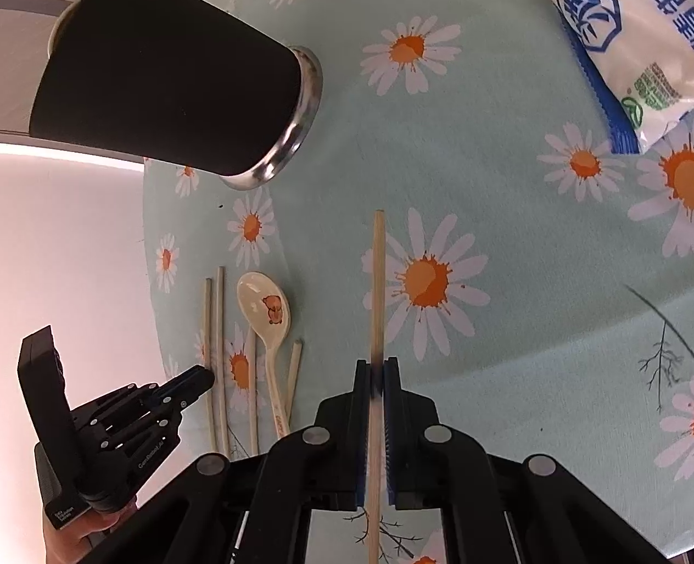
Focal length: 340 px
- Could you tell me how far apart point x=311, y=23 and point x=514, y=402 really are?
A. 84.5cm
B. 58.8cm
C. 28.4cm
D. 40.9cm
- C.
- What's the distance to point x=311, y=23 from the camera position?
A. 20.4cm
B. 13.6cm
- A.
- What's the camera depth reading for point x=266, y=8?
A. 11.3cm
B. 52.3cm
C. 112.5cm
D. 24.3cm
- D.
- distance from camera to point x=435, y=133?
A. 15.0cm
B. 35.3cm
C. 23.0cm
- A.
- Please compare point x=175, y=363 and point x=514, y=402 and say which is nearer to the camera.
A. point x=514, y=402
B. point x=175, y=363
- A.
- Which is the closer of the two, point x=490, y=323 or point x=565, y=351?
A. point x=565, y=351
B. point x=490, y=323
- A.
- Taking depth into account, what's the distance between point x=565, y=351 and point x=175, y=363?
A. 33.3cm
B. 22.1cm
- A.
